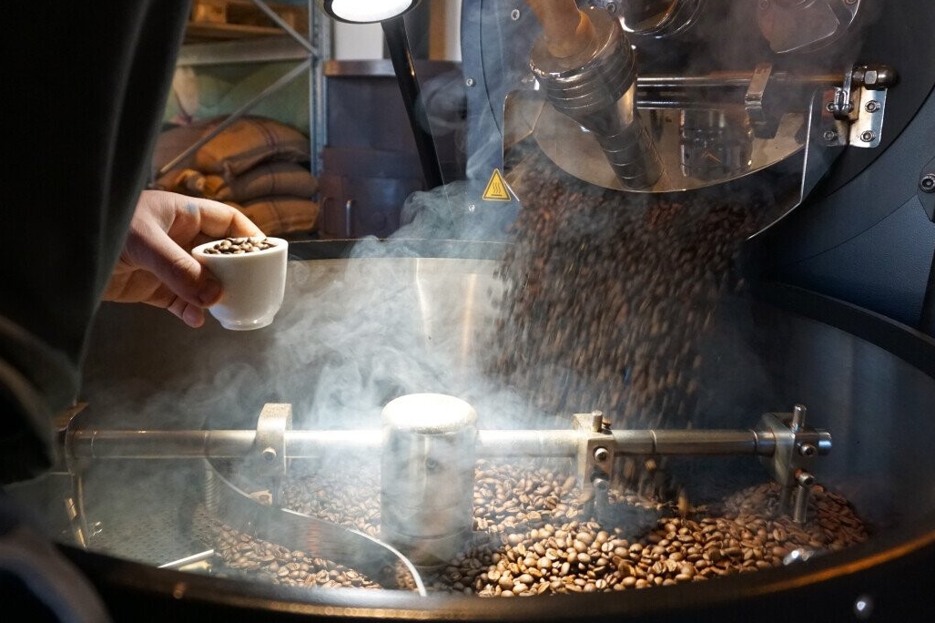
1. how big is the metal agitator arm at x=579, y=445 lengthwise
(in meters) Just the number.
0.637
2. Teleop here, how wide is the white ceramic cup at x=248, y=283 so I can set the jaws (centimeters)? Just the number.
7.7
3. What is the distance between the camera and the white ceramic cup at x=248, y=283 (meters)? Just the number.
0.831
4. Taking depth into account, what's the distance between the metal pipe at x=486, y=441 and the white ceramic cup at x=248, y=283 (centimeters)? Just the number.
23.5
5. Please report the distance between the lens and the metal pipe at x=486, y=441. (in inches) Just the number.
34.4
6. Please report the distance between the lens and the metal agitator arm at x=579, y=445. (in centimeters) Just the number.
88.6
